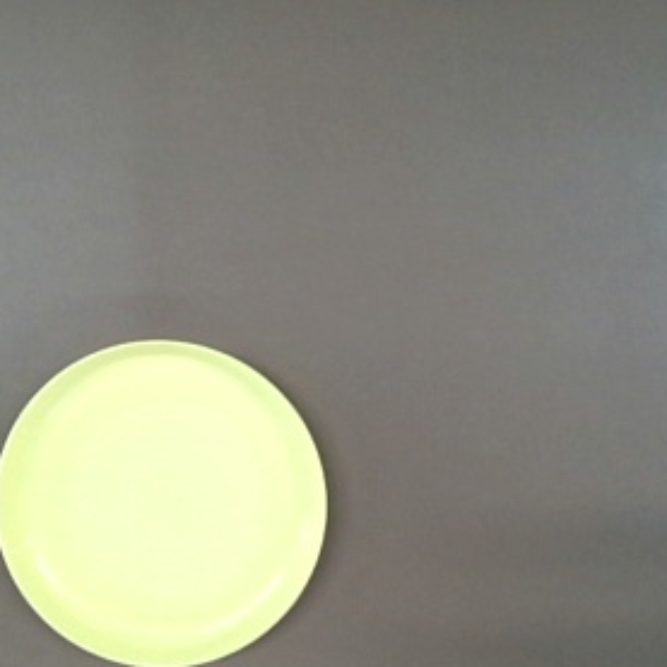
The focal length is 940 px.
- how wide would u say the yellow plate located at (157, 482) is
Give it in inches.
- Close to 7.3in.
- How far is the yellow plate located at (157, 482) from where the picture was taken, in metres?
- I'd estimate 0.533m.
